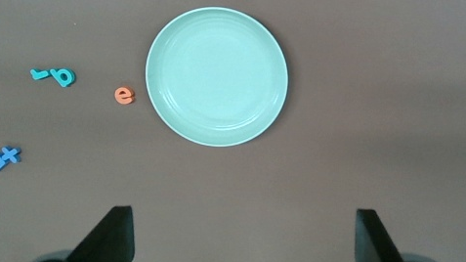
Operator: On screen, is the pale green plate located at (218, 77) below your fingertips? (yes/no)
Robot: No.
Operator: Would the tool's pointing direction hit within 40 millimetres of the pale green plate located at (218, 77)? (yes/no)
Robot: No
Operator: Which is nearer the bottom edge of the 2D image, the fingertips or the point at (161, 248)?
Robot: The point at (161, 248).
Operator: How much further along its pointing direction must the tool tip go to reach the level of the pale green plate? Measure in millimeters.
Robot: Approx. 384 millimetres.
